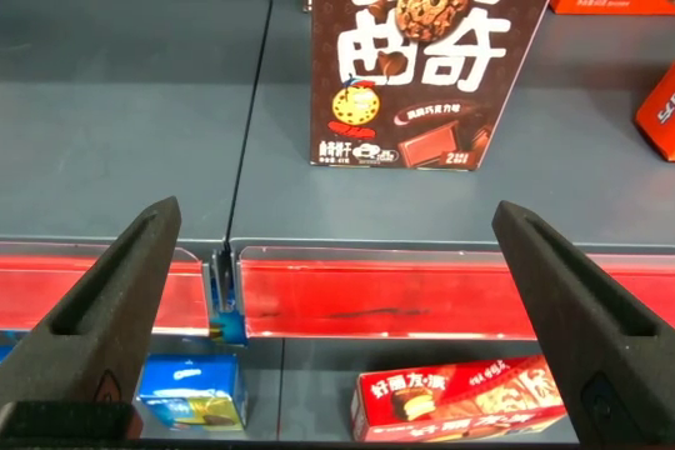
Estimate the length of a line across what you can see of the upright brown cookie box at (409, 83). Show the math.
True size ≈ 10.8 cm
Edges: (312, 83), (513, 85)
Size in pixels = √((513 − 312)² + (85 − 83)²) = 201 px
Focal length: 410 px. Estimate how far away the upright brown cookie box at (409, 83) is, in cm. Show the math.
Distance from the camera = focal length × true size ÷ size in pixels = 410 × 10.8 ÷ 201 = 22.0 cm
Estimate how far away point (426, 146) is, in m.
0.241
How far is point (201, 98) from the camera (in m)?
0.284
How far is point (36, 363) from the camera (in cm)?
6.7
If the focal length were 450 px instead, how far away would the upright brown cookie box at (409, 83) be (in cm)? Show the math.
Distance from the camera = focal length × true size ÷ size in pixels = 450 × 10.8 ÷ 201 = 24.2 cm
